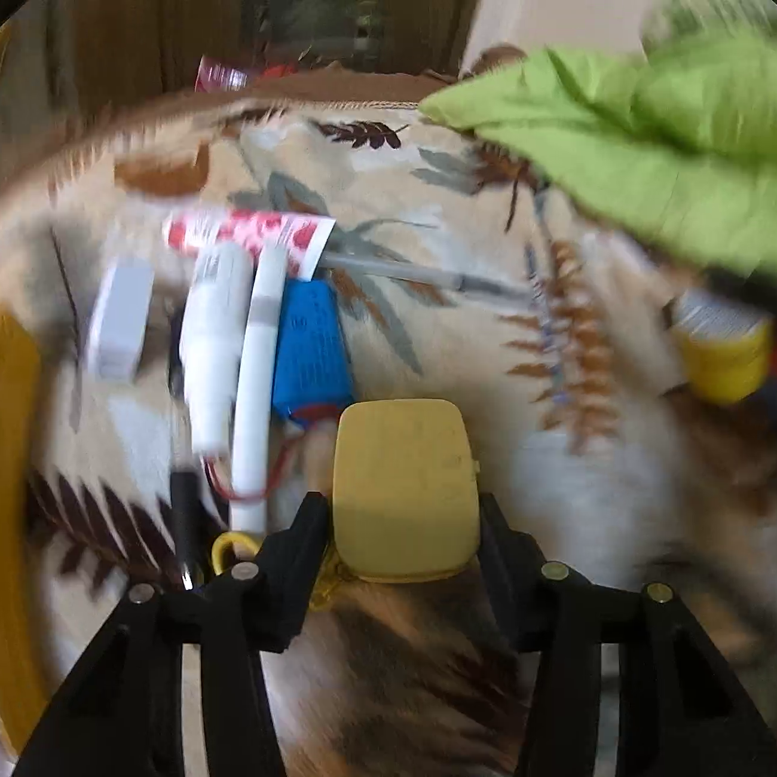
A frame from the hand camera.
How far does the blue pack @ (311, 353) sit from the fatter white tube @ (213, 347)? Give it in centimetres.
4 cm
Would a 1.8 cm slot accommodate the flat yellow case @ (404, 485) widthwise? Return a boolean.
False
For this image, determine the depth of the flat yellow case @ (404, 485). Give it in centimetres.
11 cm
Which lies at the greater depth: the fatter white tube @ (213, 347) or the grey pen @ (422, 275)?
The grey pen
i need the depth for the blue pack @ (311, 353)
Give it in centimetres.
13 cm
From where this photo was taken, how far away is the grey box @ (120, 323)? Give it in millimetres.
106 mm
